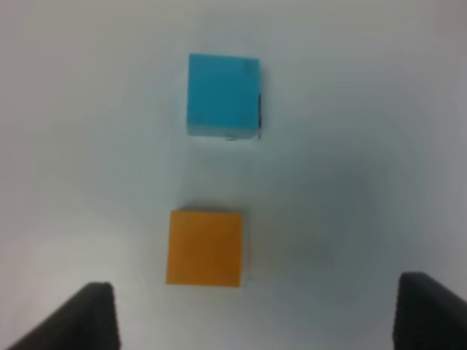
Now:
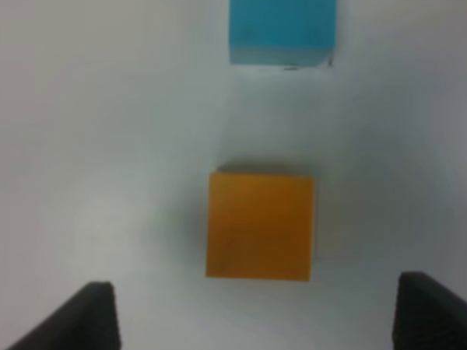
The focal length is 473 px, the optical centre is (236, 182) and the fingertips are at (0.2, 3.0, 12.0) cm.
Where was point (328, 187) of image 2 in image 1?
[257, 224]
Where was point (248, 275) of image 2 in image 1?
[196, 282]
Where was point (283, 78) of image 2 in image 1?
[225, 146]
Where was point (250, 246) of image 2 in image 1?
[198, 261]
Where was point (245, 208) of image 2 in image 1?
[195, 234]
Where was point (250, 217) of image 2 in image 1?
[198, 240]
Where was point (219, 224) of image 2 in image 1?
[176, 246]
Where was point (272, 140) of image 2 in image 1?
[217, 189]
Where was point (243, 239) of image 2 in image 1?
[193, 256]
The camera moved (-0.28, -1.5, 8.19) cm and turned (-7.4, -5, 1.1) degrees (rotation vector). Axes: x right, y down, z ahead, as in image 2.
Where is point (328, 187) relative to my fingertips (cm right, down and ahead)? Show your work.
Same point in image 1: (257, 224)
Lens distortion: small
Corrected for the turn = (257, 224) rotated by (7.4, 5, -1.1) degrees = (299, 162)
Disparity in x = 299 - 328 = -29 px
Pixels from centre = 299 - 236 = 63 px
Depth = (focal length * move right - pixels from centre * move ahead) / disparity = (473 * (-0.28) - 63 * 8.19) / (-29) = (-132.44 - 515.97) / (-29) = -648.41 / (-29) = 22.4 cm
Right of the camera = (x - centre x) * depth / focal length = (328 - 236) * 22.4 / 473 = 4.4 cm
Down from the camera = (y - centre y) * depth / focal length = (187 - 182) * 22.4 / 473 = 0.2 cm
From the fingertips = (right, down, depth) - fingertips = (4.4, 0.2, 22.4) - (0.2, 3.0, 12.0) = (4.2, -2.8, 10.4) cm
Is that point where the fingertips would close? no
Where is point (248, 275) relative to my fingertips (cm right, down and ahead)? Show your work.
Same point in image 1: (196, 282)
Lens distortion: small
Corrected for the turn = (196, 282) rotated by (7.4, 5, -1.1) degrees = (239, 220)
Disparity in y = 220 - 275 = -55 px
Pixels from centre = 220 - 182 = 38 px
Depth = (focal length * move down - pixels from centre * move ahead) / disparity = (473 * (-1.5) - 38 * 8.19) / (-55) = (-709.5 - 311.22) / (-55) = -1020.72 / (-55) = 18.6 cm
Right of the camera = (x - centre x) * depth / focal length = (248 - 236) * 18.6 / 473 = 0.5 cm
Down from the camera = (y - centre y) * depth / focal length = (275 - 182) * 18.6 / 473 = 3.7 cm
From the fingertips = (right, down, depth) - fingertips = (0.5, 3.7, 18.6) - (0.2, 3.0, 12.0) = (0.3, 0.7, 6.6) cm
Is that point where the fingertips would close? no
